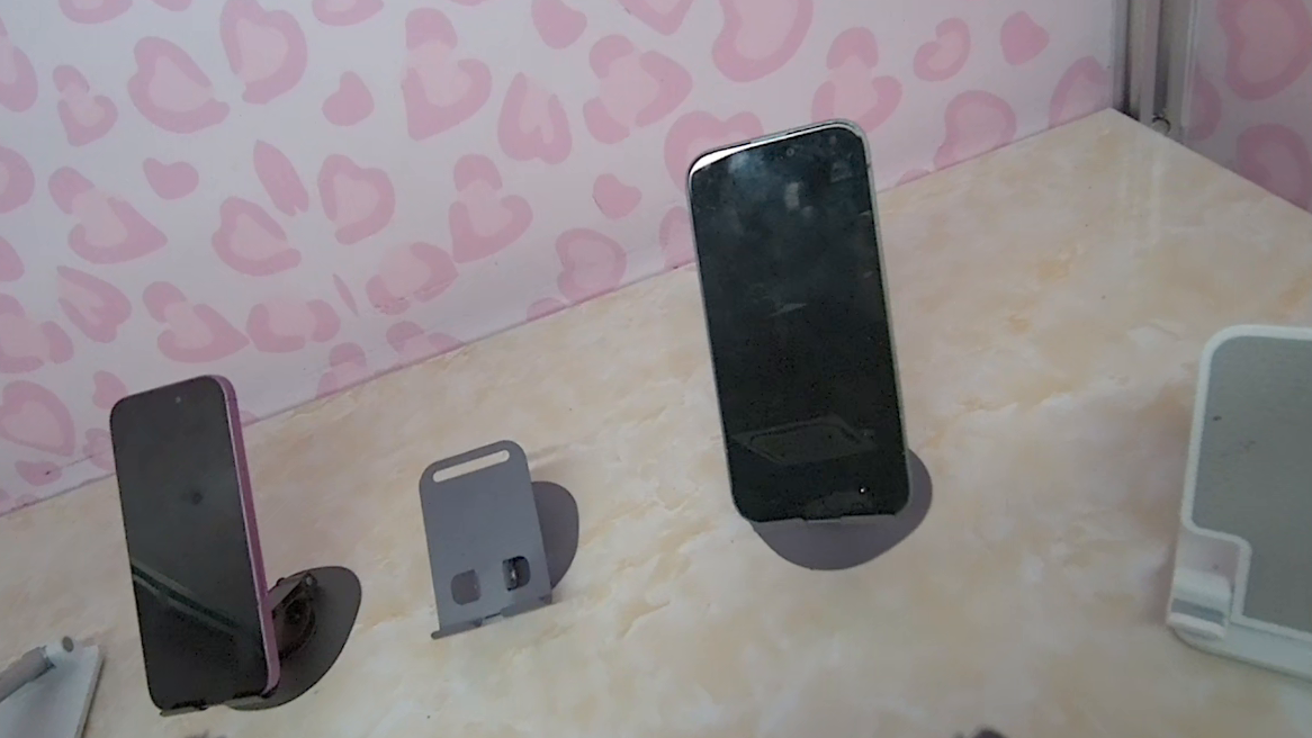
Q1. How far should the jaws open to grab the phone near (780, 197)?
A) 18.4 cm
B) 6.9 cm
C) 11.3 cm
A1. B)

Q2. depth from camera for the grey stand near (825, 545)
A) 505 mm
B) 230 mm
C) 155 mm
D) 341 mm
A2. D)

